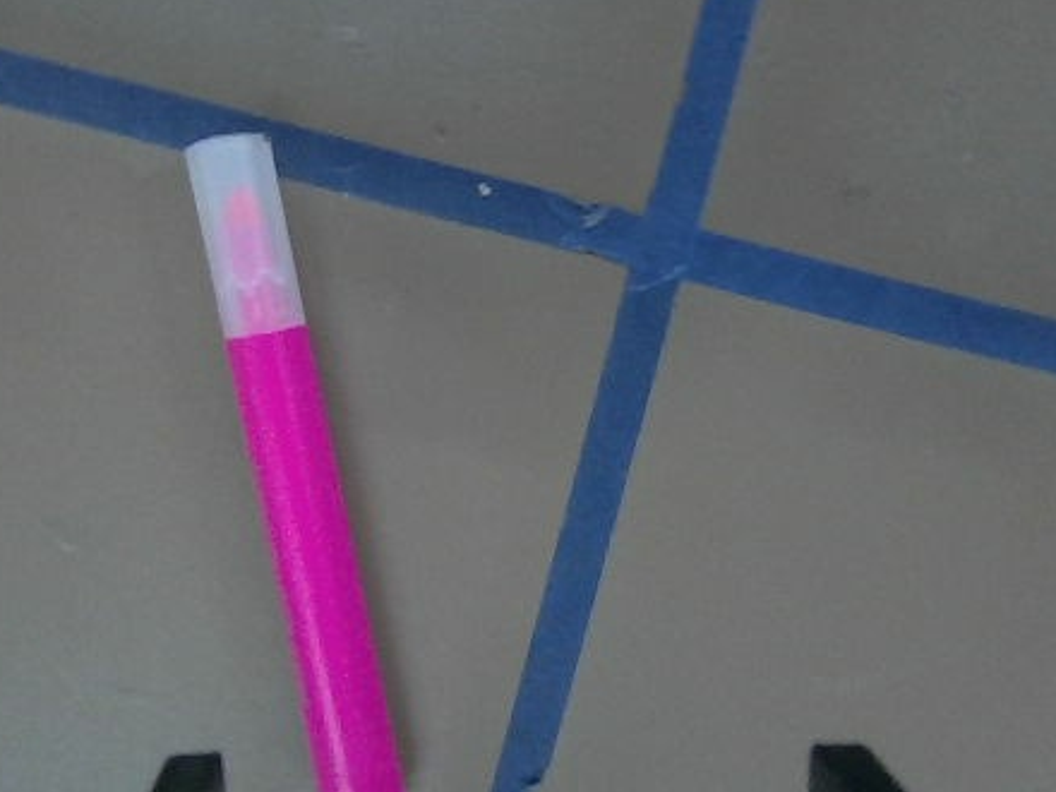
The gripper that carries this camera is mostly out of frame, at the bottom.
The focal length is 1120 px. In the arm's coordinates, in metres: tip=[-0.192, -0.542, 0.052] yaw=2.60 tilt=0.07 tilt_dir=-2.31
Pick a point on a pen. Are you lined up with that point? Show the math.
Pen: at (241, 214)
Where the gripper would land: (488, 674)
Gap right in the image ≈ -0.043 m
Gap up in the image ≈ 0.087 m
Image right, in the arm's axes = (cos(yaw), sin(yaw)) = (cos(2.60), sin(2.60)) = (-0.857, 0.516)
Image up, in the arm's axes = (-sin(yaw), cos(yaw)) = (-0.516, -0.857)
Move = gap right × image right + gap up × image up = -0.043 × (-0.857, 0.516) + 0.087 × (-0.516, -0.857) = (-0.008, -0.097) m
New position = tip + move = (-0.192, -0.542) + (-0.008, -0.097) = (-0.200, -0.639) m
Length of the move = √((-0.008)² + (-0.097)²) = 0.097 m
Lined up (within 0.02 m)? 0.097 ≥ 0.02, so no
